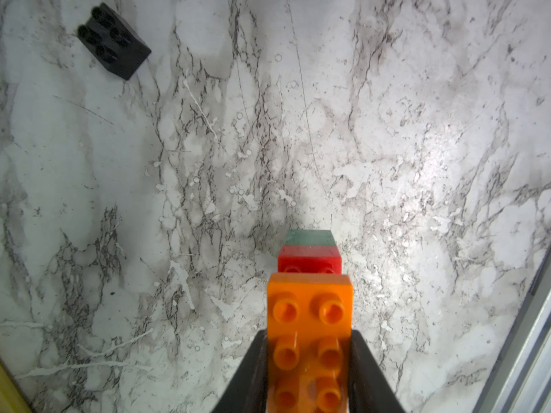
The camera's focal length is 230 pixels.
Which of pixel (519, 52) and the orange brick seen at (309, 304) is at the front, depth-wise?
Going with the orange brick seen at (309, 304).
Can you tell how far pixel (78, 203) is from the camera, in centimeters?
Estimated at 21.8 centimeters.
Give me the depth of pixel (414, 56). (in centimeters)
Its depth is about 17.1 centimeters.
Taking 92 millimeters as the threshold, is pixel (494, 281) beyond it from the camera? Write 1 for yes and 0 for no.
1
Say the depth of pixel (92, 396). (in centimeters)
The depth is 24.4 centimeters.
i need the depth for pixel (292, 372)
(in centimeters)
Approximately 8.0 centimeters.
